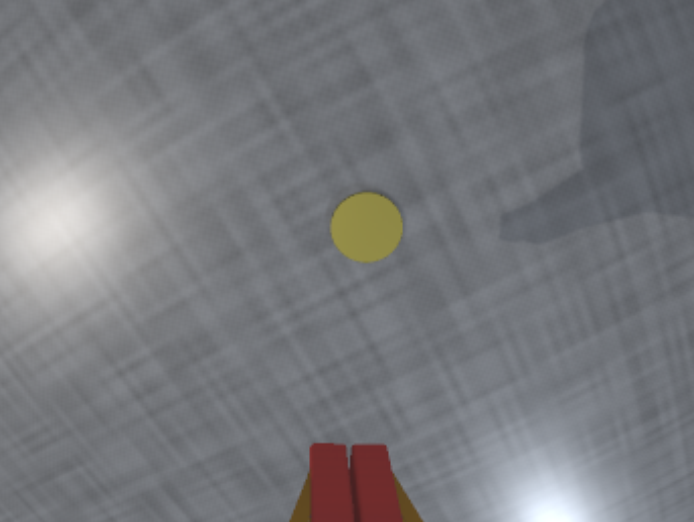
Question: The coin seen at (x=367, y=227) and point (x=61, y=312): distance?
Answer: ~112 mm

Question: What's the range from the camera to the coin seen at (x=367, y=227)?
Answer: Estimated at 190 mm.

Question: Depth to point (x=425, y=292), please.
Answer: Approximately 200 mm.

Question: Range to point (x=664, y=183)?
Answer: 191 mm or so.

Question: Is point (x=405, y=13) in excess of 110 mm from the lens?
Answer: Yes

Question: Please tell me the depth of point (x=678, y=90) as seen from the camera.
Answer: Estimated at 180 mm.

